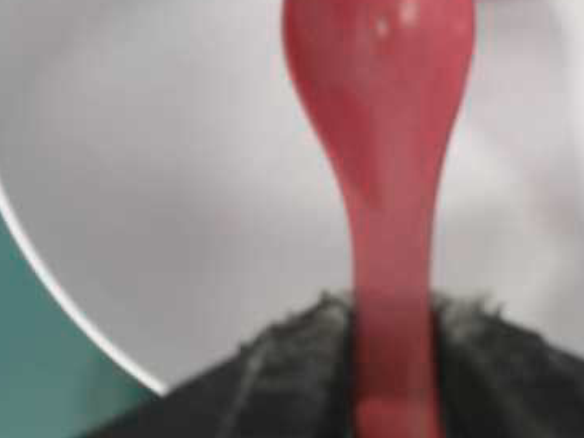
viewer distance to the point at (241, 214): 22.4 cm
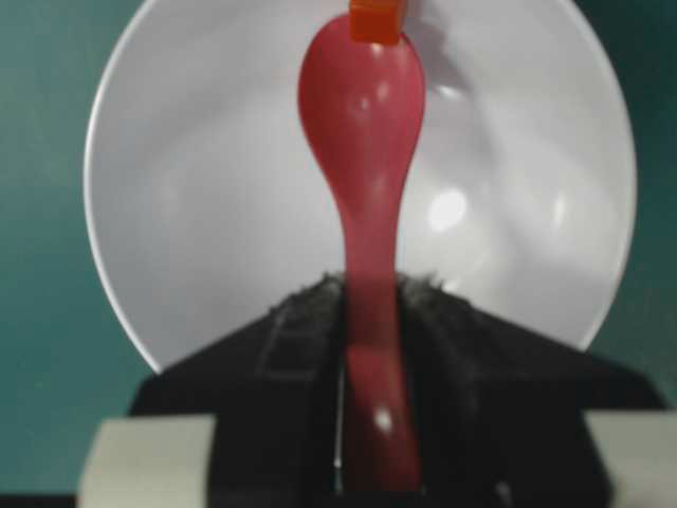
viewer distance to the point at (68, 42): 26.2 cm
